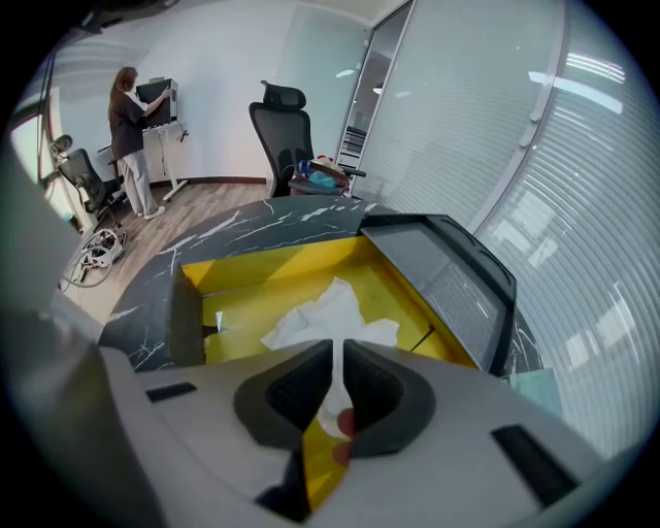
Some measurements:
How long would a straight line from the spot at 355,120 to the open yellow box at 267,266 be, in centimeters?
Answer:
As the crow flies, the spot at 355,120 to the open yellow box at 267,266 is 241.3 centimeters.
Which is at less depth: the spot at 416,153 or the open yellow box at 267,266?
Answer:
Between the spot at 416,153 and the open yellow box at 267,266, the one closer to the camera is the open yellow box at 267,266.
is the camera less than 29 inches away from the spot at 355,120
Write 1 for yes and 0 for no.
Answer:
0
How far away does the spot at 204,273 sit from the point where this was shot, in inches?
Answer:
Along the camera's viewing axis, the spot at 204,273 is 4.8 inches out.
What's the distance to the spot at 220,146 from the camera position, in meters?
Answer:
Measured from the camera, the spot at 220,146 is 1.408 meters away.
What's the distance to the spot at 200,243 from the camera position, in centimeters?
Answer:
In this image, the depth of the spot at 200,243 is roughly 18.5 centimeters.
